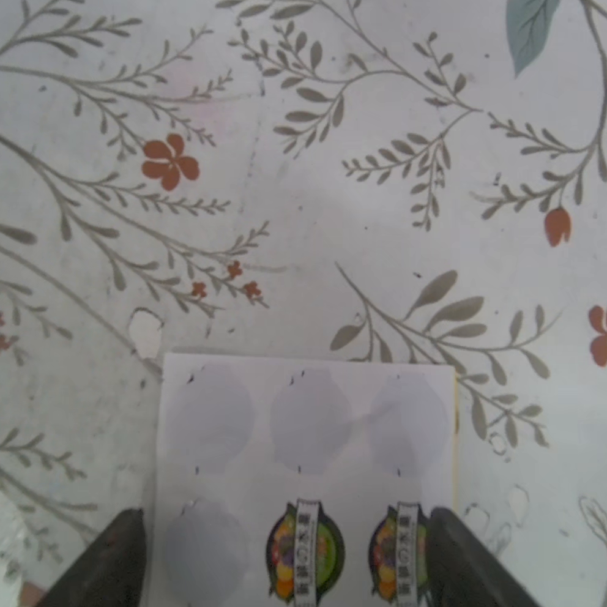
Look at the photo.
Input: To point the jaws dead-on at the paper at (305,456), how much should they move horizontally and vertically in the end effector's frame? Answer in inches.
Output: I'd say 0.1 in right and 0.5 in up.
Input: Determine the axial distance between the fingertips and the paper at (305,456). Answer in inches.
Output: 0.3 in ahead.
